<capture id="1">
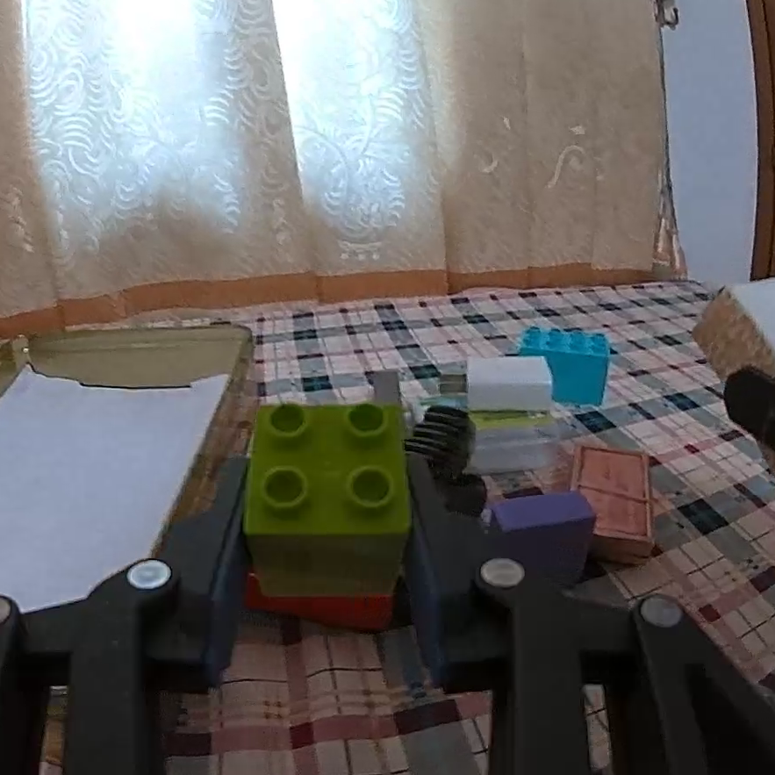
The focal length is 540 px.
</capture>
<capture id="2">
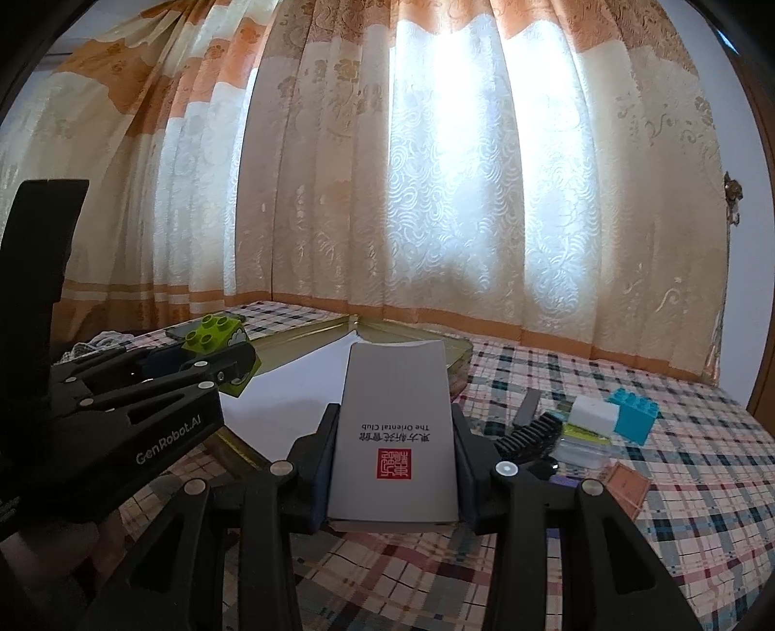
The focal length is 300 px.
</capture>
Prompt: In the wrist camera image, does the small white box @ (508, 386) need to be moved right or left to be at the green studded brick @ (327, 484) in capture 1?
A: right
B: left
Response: B

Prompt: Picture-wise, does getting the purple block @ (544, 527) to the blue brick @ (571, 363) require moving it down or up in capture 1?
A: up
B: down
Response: A

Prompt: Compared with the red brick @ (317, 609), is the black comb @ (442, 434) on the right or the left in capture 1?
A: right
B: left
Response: A

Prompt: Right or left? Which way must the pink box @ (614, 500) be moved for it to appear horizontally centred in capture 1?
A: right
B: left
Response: B

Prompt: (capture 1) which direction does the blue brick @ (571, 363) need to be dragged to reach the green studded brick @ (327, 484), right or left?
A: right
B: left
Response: B

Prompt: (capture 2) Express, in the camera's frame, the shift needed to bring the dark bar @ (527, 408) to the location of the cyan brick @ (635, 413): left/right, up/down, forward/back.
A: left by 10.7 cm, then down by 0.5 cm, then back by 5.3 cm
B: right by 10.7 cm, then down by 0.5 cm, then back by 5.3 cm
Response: B

